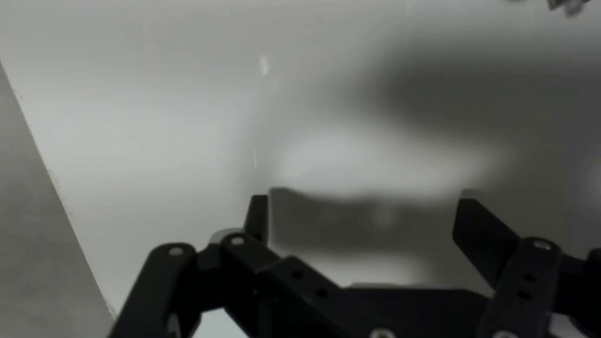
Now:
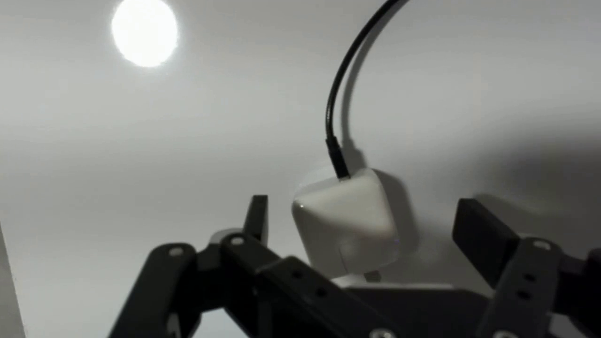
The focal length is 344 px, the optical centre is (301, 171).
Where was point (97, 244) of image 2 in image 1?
[147, 26]
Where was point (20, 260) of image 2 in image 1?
[26, 74]
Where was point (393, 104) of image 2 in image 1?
out of view
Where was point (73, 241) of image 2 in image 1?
[108, 27]
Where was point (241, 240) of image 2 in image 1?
on the gripper
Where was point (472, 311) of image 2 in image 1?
on the gripper
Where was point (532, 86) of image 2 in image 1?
out of view
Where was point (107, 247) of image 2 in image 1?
[165, 29]
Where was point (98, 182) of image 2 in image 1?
out of view
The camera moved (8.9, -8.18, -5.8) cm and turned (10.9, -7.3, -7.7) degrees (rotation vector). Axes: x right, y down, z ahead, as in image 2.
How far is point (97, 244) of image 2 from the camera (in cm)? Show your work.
In image 1: (147, 26)
Lens distortion: small
With the camera's turn undone = (147, 26) rotated by (-10.9, 7.3, 7.7) degrees = (219, 88)
Parallax in y = 88 - 244 = -156 px
Pixels from centre = 88 - 171 = -83 px
Depth = (focal length * move down - pixels from centre * move ahead) / parallax = (344 * (-8.18) - (-83) * (-5.8)) / (-156) = (-2813.92 - 481.4) / (-156) = -3295.32 / (-156) = 21.1 cm
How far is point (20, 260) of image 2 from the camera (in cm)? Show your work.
In image 1: (26, 74)
Lens distortion: small
With the camera's turn undone = (26, 74) rotated by (-10.9, 7.3, 7.7) degrees = (110, 118)
Parallax in y = 118 - 260 = -142 px
Pixels from centre = 118 - 171 = -53 px
Depth = (focal length * move down - pixels from centre * move ahead) / parallax = (344 * (-8.18) - (-53) * (-5.8)) / (-142) = (-2813.92 - 307.4) / (-142) = -3121.32 / (-142) = 22.0 cm
